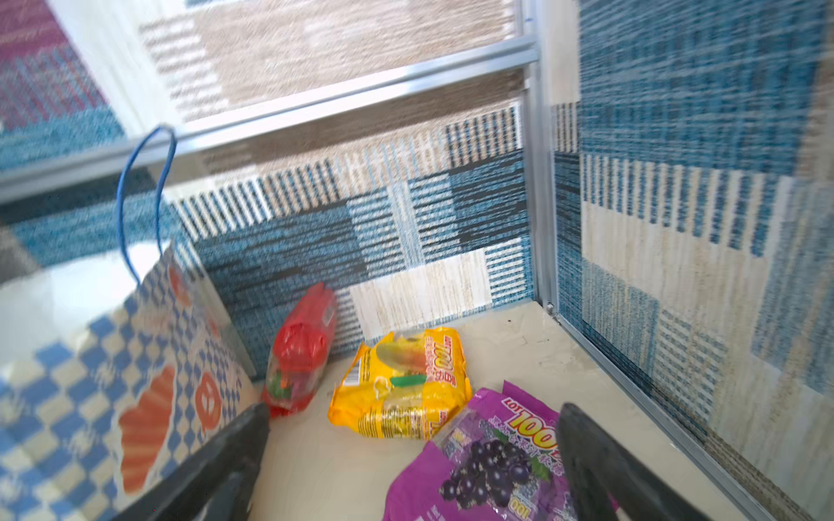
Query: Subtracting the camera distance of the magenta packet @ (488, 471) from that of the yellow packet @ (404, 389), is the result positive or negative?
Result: Positive
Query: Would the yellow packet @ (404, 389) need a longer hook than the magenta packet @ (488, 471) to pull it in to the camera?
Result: Yes
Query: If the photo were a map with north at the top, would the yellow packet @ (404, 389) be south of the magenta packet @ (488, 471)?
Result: No
